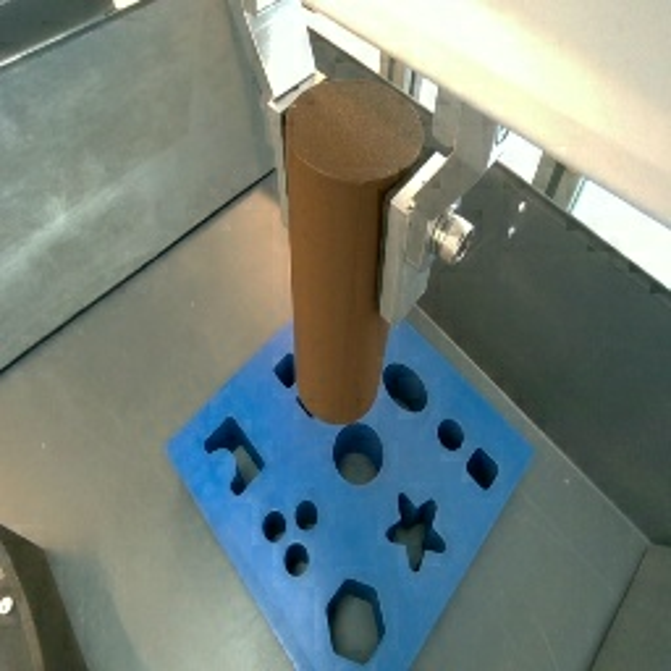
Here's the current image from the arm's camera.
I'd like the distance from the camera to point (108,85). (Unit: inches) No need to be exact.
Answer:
Roughly 18 in.
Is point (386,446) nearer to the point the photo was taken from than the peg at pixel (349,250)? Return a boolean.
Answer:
False
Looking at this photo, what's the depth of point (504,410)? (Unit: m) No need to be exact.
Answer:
Depth: 0.42 m.
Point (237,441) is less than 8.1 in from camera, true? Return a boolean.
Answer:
False
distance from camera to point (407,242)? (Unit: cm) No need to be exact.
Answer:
Point (407,242) sits about 11 cm away.
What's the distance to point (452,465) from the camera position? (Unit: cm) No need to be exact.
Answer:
Roughly 34 cm from the viewpoint.
